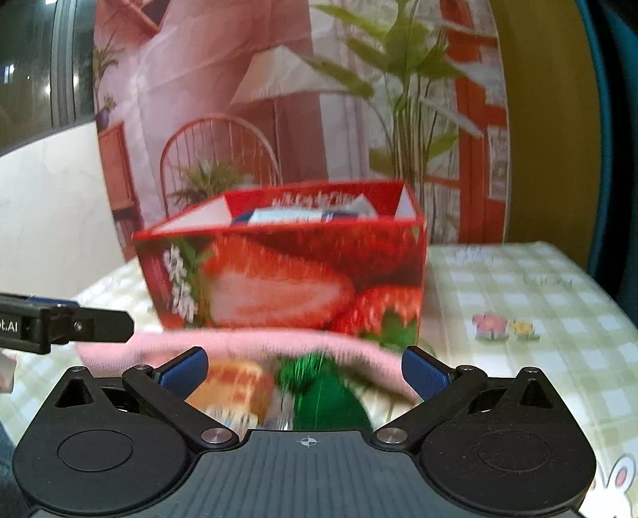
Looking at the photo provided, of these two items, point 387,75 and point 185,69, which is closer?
point 387,75

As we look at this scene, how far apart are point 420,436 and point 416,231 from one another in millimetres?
191

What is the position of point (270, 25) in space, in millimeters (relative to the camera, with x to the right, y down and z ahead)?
(-85, -576, 491)

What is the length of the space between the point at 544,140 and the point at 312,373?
0.63 meters

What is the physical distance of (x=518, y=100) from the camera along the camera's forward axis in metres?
0.40

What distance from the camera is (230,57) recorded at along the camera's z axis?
56.1 cm

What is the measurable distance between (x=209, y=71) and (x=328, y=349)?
2.426ft

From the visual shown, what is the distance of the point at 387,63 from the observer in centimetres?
46.7

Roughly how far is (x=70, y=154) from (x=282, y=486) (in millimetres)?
1365

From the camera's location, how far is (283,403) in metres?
0.22

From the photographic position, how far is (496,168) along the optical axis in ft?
1.58

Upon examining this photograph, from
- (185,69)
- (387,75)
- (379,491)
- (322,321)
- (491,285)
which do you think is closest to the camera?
(379,491)

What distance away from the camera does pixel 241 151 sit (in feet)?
2.21

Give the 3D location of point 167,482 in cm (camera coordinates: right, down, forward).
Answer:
(-2.6, 3.7, 4.0)

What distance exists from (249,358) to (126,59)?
104.5cm

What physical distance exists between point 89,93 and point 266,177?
115.3cm

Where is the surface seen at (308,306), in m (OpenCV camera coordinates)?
(0.000, 0.026, 0.278)

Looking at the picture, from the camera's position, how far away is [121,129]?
0.77 meters

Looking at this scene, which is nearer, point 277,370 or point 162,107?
point 277,370

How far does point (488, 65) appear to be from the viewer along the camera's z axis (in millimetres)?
388

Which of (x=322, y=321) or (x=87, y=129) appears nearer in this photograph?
(x=322, y=321)

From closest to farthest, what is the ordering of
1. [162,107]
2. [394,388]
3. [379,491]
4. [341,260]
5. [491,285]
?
[379,491], [394,388], [341,260], [491,285], [162,107]

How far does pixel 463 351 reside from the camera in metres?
0.26
